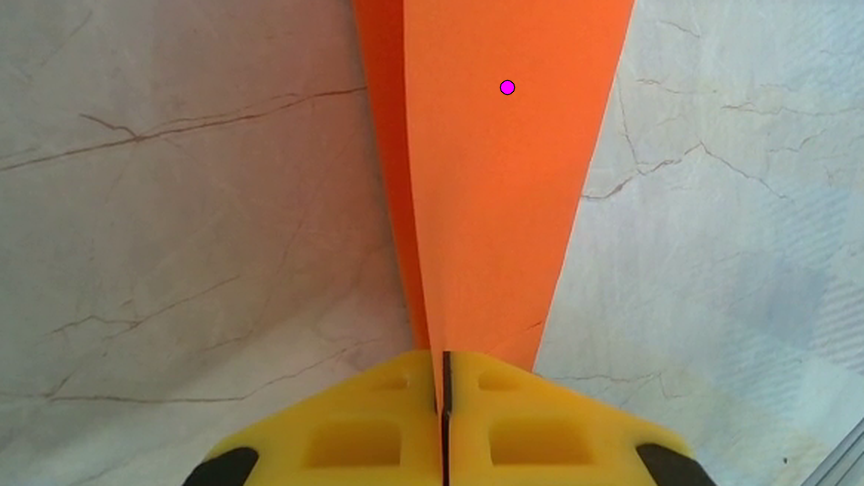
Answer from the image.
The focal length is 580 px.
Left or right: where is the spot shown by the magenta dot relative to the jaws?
right
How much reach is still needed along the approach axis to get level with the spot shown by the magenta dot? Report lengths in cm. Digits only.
5.5
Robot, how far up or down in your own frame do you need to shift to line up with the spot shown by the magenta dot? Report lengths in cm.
3.1 up
